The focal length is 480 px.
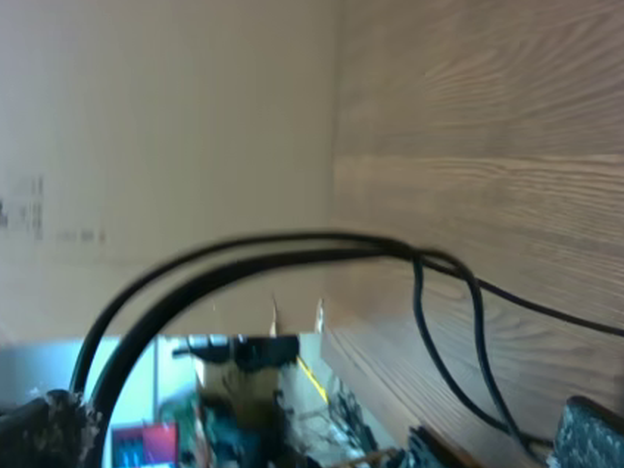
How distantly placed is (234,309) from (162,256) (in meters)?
0.180

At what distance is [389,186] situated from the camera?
0.753 meters

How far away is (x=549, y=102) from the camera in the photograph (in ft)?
1.490

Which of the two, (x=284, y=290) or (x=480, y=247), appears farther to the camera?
(x=284, y=290)

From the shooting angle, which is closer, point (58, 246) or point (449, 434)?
point (449, 434)

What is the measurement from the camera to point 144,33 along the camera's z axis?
849 millimetres

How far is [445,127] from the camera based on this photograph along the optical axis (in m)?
0.615

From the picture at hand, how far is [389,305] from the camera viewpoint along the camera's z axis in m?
0.748

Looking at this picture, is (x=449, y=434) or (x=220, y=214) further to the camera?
(x=220, y=214)

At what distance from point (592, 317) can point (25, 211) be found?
84.5 centimetres

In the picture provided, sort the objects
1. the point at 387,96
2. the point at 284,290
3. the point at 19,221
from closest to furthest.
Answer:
the point at 387,96
the point at 19,221
the point at 284,290

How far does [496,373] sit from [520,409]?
0.151ft

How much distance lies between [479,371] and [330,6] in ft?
2.481

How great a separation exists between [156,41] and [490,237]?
67.2 centimetres

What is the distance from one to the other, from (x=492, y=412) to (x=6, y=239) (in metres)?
0.795

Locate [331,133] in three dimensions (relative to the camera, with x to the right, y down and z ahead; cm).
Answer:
(4.2, -20.8, 99.2)

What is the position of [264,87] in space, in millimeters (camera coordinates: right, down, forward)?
(-92, -285, 939)

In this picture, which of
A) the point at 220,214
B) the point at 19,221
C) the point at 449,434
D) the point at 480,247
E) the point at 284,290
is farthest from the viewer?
the point at 284,290

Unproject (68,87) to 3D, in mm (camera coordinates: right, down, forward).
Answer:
(-411, -247, 821)

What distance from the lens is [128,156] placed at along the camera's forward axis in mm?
869

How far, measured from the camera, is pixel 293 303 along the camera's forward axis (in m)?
1.015

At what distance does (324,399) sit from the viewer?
3601 millimetres

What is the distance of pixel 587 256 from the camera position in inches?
16.12
